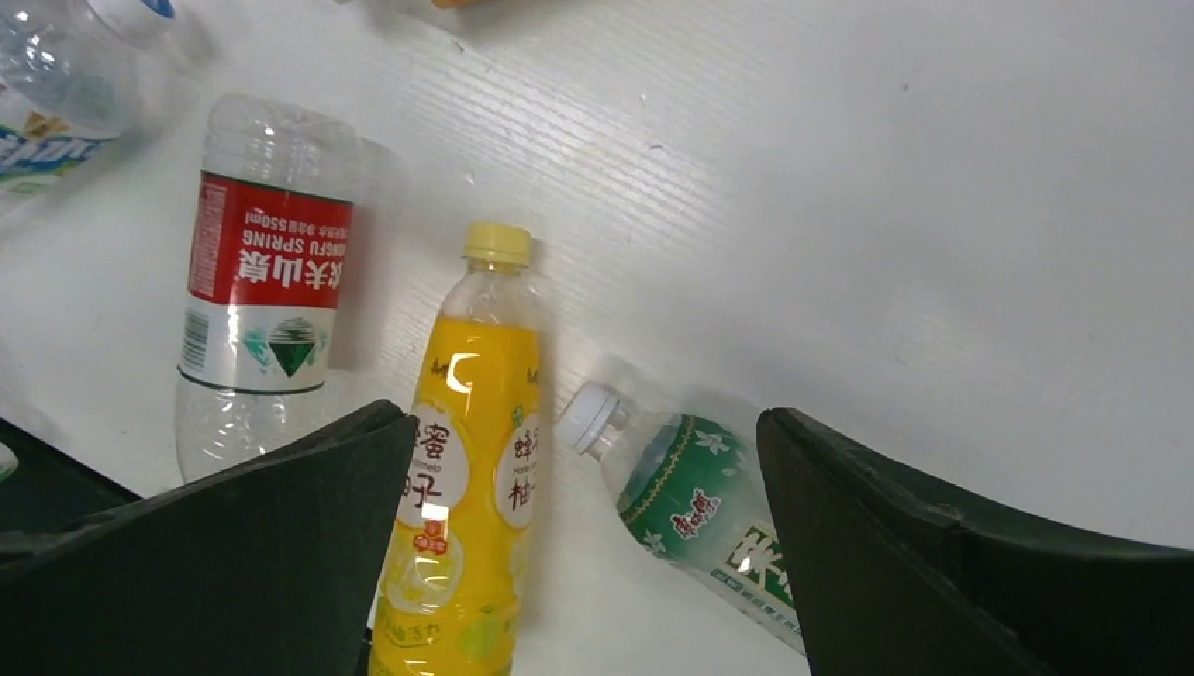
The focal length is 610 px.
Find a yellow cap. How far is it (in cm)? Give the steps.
Location: (499, 242)
Edge pixels: (467, 237), (530, 248)
Apparent size = √((530 - 467)² + (248 - 237)²) = 64 px
Real size ≈ 2.8 cm
Distance from the camera = focal length · real size / apparent size = 610 · 2.8 / 64 = 26.7 cm
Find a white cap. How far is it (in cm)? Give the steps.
Location: (582, 421)
Edge pixels: (567, 444), (605, 388)
Apparent size = √((605 - 567)² + (444 - 388)²) = 68 px
Real size ≈ 3.0 cm
Distance from the camera = focal length · real size / apparent size = 610 · 3.0 / 68 = 26.9 cm
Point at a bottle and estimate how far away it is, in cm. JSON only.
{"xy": [279, 179], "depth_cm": 25.3}
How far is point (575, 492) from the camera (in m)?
0.318
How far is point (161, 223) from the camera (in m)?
0.323
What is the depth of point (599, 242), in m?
0.300
